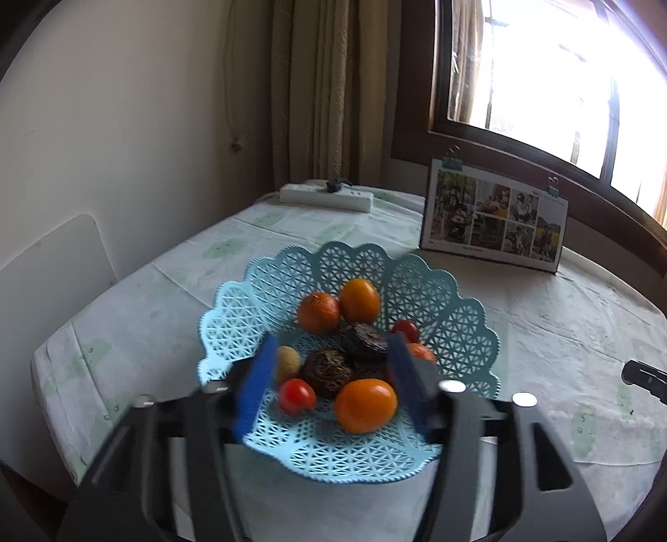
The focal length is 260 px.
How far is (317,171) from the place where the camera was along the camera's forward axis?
2.547ft

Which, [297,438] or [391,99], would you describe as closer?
[297,438]

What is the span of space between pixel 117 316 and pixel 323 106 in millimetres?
724

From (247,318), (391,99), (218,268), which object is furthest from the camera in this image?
(391,99)

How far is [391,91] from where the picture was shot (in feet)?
2.193

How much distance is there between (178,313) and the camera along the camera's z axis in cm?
23.5

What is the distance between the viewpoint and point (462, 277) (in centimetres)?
31.8

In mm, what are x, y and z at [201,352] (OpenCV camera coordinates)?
(-116, 71, 200)

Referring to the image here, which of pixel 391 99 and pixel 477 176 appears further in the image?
pixel 391 99

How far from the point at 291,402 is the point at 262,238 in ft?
0.906

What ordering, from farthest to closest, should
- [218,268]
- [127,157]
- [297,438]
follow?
[127,157] → [218,268] → [297,438]

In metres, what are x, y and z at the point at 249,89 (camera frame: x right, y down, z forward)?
(-0.255, -0.577, 0.621)

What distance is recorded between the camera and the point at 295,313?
234 millimetres

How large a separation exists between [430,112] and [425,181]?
0.244 metres

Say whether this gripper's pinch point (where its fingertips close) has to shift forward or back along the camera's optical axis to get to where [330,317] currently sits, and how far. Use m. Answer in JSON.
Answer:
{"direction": "forward", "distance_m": 0.078}

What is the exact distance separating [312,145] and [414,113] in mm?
352

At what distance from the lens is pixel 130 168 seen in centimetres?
42.7

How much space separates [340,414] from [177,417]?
0.105 meters

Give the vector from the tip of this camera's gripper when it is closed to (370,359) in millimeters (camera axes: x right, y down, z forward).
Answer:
(29, 30, 50)

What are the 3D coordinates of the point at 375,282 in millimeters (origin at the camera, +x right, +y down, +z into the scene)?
(44, 9, 254)

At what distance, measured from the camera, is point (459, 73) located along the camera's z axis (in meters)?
0.648

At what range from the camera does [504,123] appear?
68.3 cm

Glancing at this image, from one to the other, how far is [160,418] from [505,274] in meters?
0.430

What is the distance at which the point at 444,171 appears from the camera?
1.103 feet

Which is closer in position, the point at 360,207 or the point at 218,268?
the point at 218,268

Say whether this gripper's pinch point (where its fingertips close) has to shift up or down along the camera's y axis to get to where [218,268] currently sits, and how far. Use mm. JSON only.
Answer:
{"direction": "up", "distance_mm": 40}

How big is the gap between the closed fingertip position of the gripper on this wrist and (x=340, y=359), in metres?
0.054
